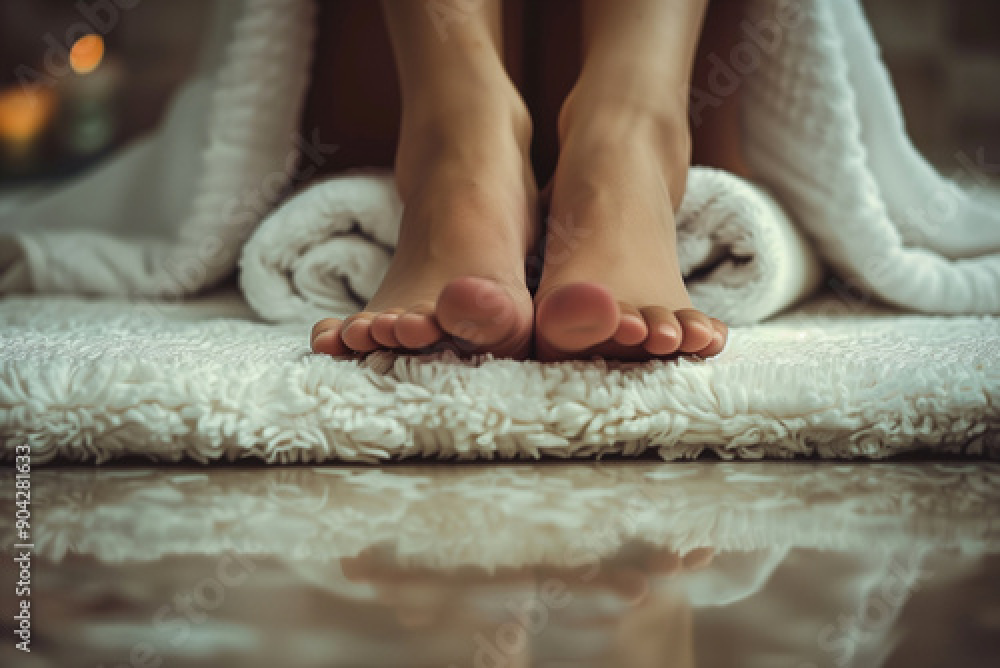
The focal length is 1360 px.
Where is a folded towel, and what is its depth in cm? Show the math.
Location: (369, 217)
Edge pixels: (245, 249), (809, 249)
Size in the image = 809 - 245 = 564 px
Actual size ≈ 33.0 cm
Distance = focal length × actual size / size in the image = 1360 × 33.0 / 564 = 79.6 cm
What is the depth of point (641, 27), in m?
0.759
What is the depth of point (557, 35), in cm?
84.3
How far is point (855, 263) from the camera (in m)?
0.834
